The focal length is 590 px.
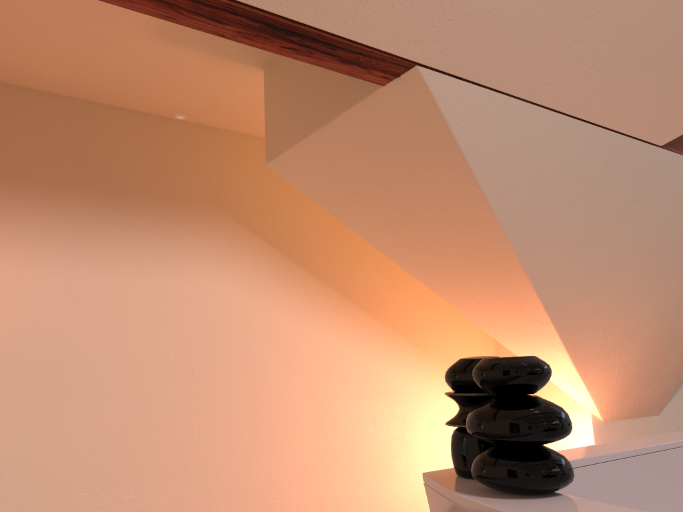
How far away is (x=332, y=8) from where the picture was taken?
1.24 meters

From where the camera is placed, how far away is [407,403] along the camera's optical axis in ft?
9.57

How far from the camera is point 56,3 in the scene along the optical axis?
172cm

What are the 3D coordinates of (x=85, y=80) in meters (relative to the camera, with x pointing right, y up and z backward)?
(-0.94, 0.73, -2.16)

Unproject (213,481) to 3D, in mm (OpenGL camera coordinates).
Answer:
(-504, -795, -2331)

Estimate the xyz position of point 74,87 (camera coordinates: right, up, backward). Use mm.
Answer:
(-998, 720, -2207)

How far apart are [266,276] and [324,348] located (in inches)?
16.8

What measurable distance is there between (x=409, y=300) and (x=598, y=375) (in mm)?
947

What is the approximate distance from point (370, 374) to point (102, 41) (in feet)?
5.82

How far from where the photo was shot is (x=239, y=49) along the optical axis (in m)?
2.00

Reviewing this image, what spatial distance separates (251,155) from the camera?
267 centimetres

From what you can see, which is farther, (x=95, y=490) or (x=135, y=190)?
(x=135, y=190)

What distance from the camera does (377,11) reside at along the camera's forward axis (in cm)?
128

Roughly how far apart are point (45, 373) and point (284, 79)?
1305mm

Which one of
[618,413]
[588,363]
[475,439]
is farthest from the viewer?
[618,413]

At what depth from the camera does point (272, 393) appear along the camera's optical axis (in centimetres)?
252

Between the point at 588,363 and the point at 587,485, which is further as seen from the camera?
the point at 588,363

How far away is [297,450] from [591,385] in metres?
1.33

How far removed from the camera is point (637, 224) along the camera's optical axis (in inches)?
85.1

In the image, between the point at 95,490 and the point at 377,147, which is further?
the point at 95,490

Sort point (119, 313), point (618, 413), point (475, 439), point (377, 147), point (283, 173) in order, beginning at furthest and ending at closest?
point (618, 413) → point (119, 313) → point (283, 173) → point (377, 147) → point (475, 439)

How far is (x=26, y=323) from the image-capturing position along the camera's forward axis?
6.70 ft

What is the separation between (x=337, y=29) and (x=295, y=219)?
4.88 ft
